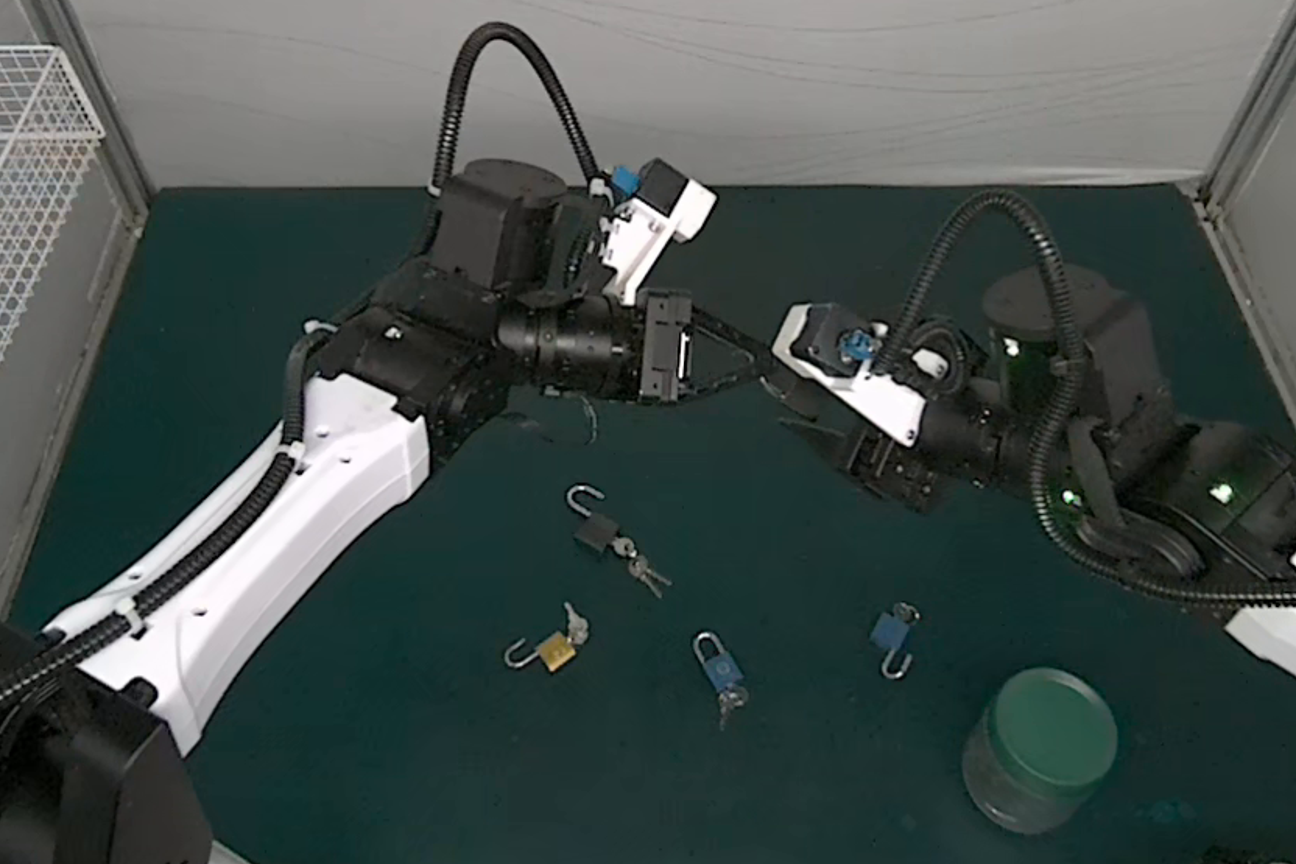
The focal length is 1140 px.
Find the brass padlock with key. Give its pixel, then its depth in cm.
(561, 649), 90.6 cm
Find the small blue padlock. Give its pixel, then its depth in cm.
(891, 629), 92.3 cm
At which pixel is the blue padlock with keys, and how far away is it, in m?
(725, 676), 0.894 m
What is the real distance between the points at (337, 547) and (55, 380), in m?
0.726
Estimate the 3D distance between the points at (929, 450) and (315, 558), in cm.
32.2
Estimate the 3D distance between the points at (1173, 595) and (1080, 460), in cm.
6.9
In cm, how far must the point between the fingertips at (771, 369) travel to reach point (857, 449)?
9.5
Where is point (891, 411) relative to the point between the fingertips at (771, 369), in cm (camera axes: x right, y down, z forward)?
5.4, 1.7, -9.4
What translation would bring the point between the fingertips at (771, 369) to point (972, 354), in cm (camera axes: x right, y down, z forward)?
10.8, -1.3, -6.0
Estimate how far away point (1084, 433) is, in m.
0.521
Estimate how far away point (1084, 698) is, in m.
0.780
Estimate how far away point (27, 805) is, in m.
0.451
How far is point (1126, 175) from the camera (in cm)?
127.6
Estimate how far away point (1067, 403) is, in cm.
52.8
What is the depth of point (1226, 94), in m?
1.174
